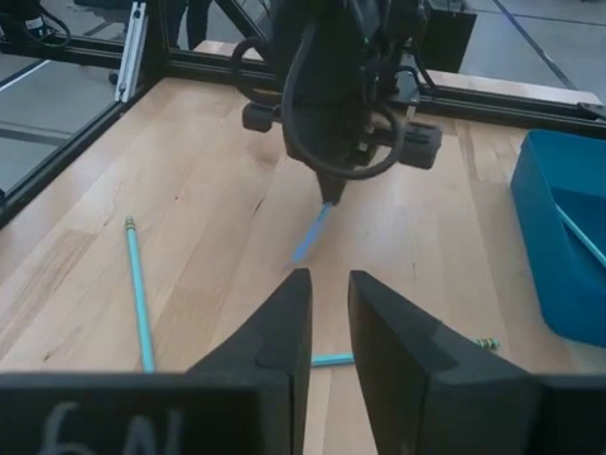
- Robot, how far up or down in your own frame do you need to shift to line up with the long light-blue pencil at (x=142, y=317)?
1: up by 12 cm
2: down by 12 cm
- 2
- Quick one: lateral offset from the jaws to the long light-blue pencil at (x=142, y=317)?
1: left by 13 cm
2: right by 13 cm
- 1
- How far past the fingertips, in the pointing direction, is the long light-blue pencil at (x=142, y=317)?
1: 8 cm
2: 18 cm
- 2
